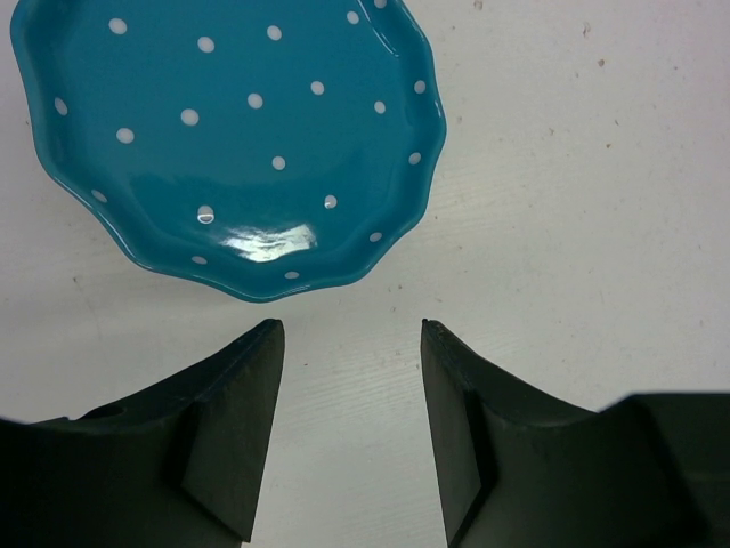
In the gripper's forward direction, the gap from the tips to the blue plate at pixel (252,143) measures 11 cm.
From the hand's current position, the blue plate is to the left.
